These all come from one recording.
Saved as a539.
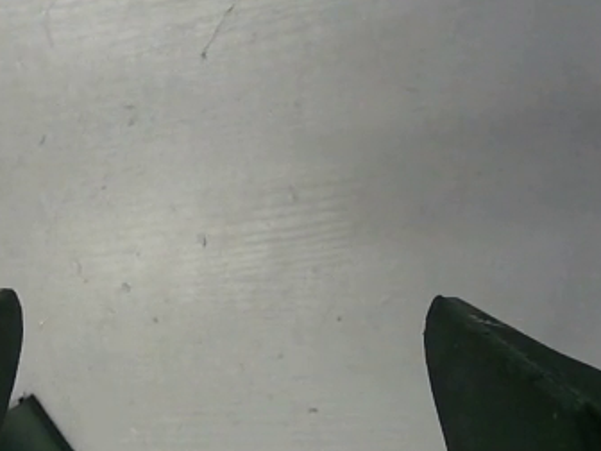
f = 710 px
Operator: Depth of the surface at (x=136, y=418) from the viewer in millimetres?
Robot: 291 millimeters
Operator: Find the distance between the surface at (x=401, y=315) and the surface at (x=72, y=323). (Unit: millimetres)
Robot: 131 millimeters
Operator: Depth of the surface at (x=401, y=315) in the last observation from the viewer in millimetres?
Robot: 265 millimeters
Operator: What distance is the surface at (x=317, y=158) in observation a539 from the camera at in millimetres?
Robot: 250 millimeters
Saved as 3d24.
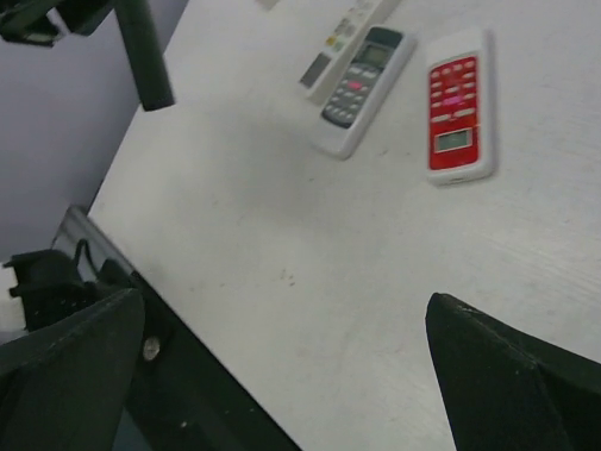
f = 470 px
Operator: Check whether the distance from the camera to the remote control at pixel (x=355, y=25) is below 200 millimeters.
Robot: No
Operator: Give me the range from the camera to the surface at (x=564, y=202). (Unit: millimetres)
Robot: 328 millimeters
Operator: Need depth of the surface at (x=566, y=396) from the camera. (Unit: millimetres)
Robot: 74 millimeters
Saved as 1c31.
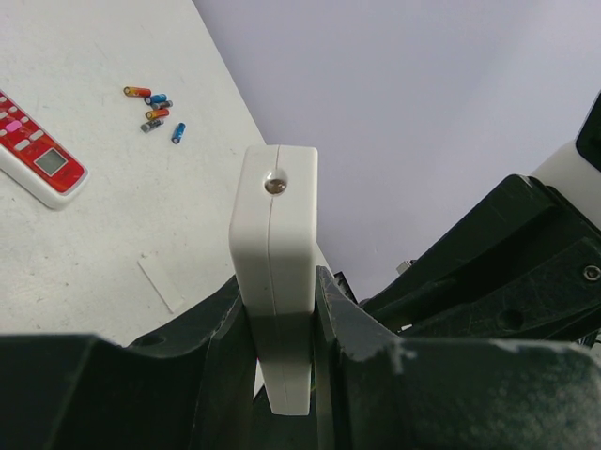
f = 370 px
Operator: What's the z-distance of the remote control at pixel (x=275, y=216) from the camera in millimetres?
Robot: 81 millimeters
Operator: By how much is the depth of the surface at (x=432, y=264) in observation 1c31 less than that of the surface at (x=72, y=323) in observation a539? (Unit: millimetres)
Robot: 113 millimeters
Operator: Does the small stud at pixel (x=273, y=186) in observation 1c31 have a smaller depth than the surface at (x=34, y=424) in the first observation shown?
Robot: Yes
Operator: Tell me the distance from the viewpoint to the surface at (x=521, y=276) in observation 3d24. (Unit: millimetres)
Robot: 331 millimeters
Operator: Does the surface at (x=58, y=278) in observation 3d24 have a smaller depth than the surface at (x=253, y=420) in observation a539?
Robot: No
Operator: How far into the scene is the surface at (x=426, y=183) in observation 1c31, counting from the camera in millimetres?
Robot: 777 millimeters
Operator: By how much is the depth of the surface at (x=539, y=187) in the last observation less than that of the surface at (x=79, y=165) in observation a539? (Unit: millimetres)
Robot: 98 millimeters
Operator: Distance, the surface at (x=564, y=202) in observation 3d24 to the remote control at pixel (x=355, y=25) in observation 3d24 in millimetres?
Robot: 268 millimeters
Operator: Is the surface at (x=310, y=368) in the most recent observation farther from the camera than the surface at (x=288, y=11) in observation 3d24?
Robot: No
